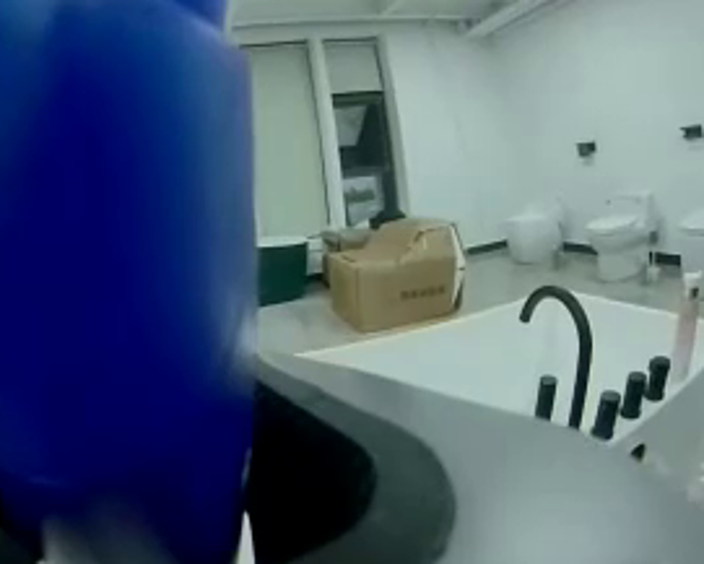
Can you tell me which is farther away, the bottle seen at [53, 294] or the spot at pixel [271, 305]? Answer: I think the spot at pixel [271, 305].
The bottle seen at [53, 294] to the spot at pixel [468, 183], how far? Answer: approx 4.99 meters
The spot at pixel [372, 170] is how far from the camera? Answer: The camera is 4.55 meters from the spot at pixel [372, 170].
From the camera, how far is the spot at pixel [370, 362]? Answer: I'd say 1.38 meters.
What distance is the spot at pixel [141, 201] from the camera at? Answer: Depth: 0.06 meters.
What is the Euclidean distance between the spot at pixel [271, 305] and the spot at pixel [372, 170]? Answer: Best guess: 2.01 meters.
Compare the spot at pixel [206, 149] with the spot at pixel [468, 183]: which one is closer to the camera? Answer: The spot at pixel [206, 149] is closest.
